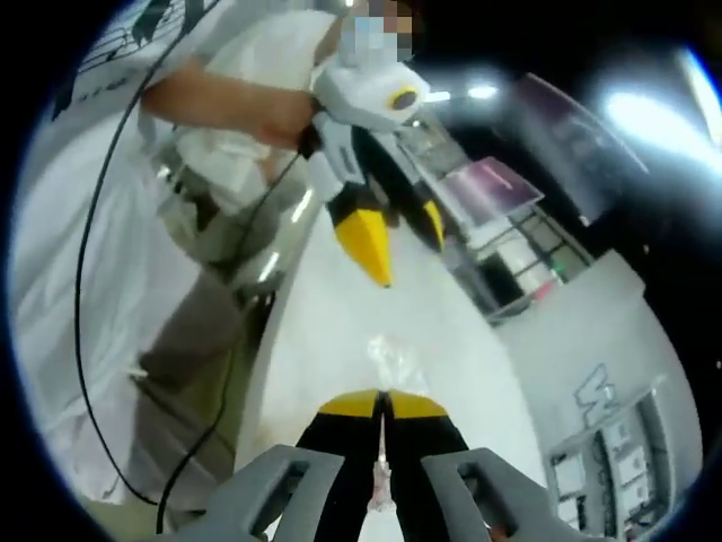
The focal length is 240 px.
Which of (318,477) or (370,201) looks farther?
(370,201)

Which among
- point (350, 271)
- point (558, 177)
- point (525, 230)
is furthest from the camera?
point (525, 230)

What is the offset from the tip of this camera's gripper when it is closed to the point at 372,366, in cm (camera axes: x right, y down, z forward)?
(-1.5, 1.6, 6.1)

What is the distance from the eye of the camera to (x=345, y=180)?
0.485 feet

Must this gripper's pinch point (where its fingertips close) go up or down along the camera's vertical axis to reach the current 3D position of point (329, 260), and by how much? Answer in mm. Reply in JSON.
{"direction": "up", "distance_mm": 75}

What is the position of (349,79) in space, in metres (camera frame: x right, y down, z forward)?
(-0.020, -0.143, 0.125)

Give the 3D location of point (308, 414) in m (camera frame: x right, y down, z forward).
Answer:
(-0.038, 0.075, 0.114)

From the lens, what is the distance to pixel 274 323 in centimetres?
14.6

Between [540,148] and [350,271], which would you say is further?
[540,148]

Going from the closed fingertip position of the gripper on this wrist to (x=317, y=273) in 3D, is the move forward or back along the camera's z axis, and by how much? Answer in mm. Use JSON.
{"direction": "forward", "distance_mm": 75}

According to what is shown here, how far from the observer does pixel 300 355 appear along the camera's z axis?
139 millimetres

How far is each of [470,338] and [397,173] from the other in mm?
467

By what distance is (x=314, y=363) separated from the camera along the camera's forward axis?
0.472 feet

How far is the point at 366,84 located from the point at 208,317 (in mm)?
377

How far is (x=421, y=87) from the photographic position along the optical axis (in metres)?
0.139

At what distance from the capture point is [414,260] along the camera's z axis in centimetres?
46.9

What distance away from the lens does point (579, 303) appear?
2.061 metres

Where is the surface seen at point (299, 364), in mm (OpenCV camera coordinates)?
(-48, 51, 134)

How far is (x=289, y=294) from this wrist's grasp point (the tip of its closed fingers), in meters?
0.096

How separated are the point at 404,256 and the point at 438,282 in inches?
6.46

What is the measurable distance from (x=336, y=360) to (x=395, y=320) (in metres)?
0.114

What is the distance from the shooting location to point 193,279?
280 mm

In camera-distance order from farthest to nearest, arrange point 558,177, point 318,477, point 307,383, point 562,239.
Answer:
point 562,239 > point 558,177 > point 307,383 > point 318,477

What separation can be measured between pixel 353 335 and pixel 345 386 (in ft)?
0.159

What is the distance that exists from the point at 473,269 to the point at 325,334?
236.1 centimetres

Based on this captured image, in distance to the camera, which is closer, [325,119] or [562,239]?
[325,119]

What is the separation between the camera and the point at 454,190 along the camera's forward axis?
745 mm
